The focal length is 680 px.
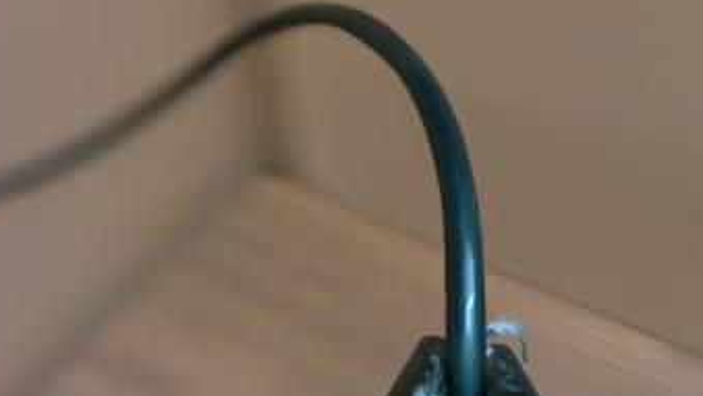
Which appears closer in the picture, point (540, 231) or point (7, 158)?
point (7, 158)

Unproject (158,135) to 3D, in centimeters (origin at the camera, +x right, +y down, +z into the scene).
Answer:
(-18.5, -6.3, 70.2)

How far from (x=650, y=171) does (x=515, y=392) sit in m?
0.519

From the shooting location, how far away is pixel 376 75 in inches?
25.83

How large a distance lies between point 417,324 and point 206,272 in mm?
233

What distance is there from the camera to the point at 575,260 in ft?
2.149

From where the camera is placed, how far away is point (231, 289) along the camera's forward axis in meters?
0.745

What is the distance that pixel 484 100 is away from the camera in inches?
23.39

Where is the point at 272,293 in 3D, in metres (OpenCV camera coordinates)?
(-0.077, 0.097, 0.736)

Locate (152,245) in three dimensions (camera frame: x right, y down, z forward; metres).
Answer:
(-0.203, 0.048, 0.761)

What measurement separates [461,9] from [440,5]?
2.0cm

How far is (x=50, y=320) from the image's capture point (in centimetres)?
68.3

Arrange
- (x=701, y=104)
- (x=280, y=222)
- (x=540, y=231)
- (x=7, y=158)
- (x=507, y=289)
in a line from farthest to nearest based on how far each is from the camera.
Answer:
(x=280, y=222) → (x=507, y=289) → (x=540, y=231) → (x=7, y=158) → (x=701, y=104)

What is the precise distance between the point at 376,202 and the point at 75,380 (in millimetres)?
335

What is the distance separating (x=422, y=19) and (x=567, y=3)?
13.7cm

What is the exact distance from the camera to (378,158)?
28.84 inches

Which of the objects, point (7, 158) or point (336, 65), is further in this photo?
point (336, 65)

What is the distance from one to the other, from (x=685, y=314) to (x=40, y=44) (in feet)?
1.980

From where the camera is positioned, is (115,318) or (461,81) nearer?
(461,81)

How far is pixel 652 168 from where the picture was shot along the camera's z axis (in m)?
0.534

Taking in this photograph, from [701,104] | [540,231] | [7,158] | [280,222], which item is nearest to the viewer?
[701,104]

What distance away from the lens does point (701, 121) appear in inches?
18.86

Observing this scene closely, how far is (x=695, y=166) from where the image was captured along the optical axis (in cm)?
50.8
